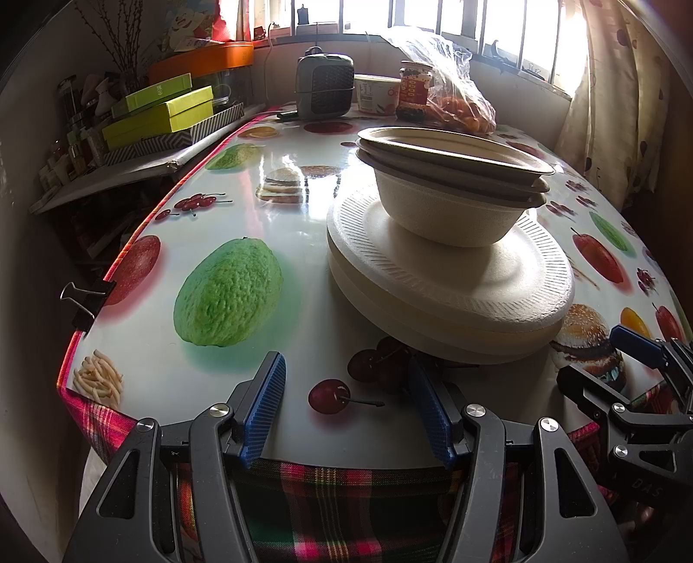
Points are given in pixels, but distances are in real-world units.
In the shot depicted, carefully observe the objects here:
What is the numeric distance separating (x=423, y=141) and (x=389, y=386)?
18.4 centimetres

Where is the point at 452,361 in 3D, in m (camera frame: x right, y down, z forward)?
(0.050, 0.033, 0.114)

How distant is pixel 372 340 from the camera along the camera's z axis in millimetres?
136

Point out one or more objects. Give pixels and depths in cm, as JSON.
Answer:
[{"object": "beige bowl", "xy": [450, 212], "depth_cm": 12.6}, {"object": "jar", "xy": [413, 95], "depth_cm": 41.0}, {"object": "small grey heater", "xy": [325, 87], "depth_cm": 36.8}]

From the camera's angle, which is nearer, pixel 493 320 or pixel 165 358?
pixel 493 320

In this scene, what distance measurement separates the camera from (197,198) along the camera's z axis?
0.761 ft

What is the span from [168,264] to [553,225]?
0.378 m

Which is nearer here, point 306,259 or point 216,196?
point 306,259

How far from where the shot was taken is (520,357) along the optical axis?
111 mm

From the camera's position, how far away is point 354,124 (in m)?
0.407

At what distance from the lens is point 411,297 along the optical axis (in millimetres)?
110

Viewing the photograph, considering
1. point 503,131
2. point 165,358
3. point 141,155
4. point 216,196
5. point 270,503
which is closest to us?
point 270,503

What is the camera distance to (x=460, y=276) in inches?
5.46

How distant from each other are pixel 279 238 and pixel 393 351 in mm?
116

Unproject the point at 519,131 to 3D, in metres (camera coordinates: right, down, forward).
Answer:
(0.507, -0.464, 0.544)

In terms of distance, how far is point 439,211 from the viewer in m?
0.129

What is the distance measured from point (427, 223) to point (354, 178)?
5.53 inches

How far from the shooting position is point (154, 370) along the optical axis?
118 mm
